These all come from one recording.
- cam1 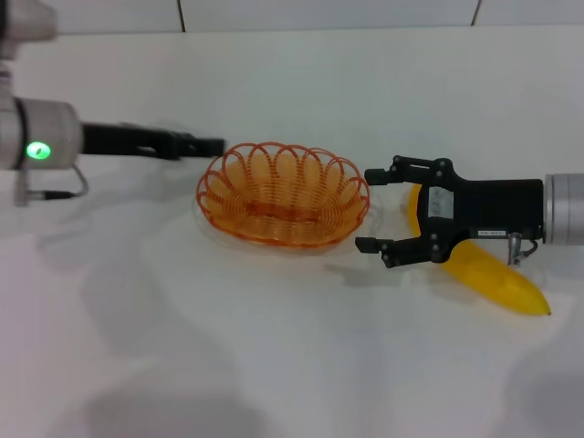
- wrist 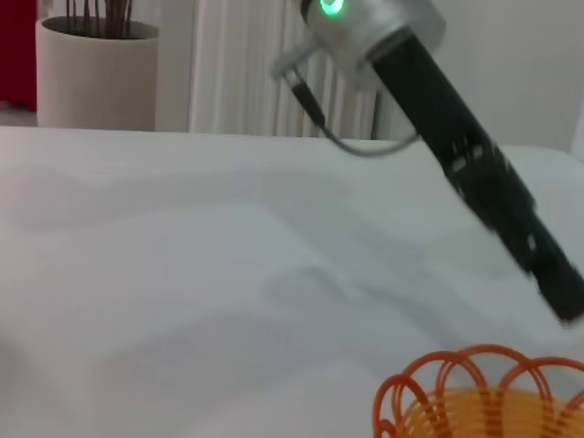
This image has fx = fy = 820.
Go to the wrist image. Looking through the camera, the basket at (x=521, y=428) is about 0.34 metres away.
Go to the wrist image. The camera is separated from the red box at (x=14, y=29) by 3.18 metres.
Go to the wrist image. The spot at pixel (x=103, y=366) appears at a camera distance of 0.41 metres.
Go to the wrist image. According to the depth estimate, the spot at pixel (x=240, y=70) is 1.86 metres from the camera.
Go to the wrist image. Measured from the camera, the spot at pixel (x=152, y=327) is 0.44 metres away.
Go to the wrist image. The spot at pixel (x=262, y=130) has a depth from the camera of 1.92 metres.
